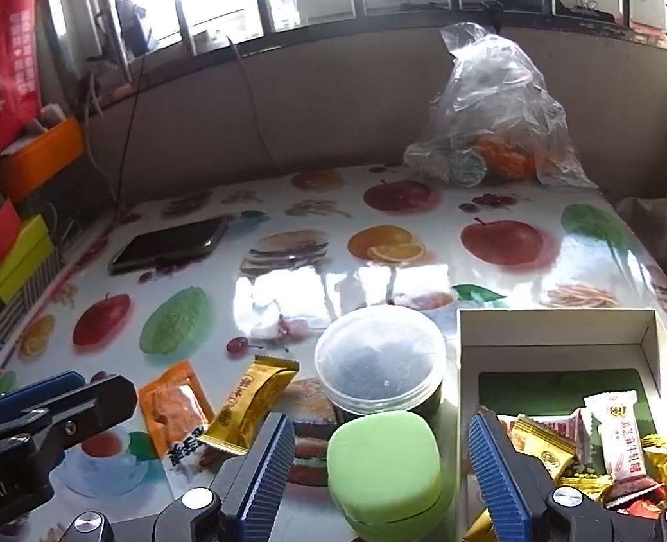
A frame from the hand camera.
- farther item, the green lidded container seen at x=383, y=478 vs the white box seen at x=560, y=323: white box
- the spot at pixel x=82, y=459 depth from viewpoint (cm): 24.4
- extra depth of the spot at pixel x=520, y=205 over the spot at pixel x=383, y=480 (cm): 26.8
- depth reading for the spot at pixel x=418, y=483 (cm): 13.4
- camera depth of the spot at pixel x=465, y=329 (cm): 25.0
- line length the green lidded container seen at x=383, y=478 to the white box seen at x=560, y=323 (cm): 16.6
- viewer distance to the spot at pixel x=625, y=262 (cm): 29.7
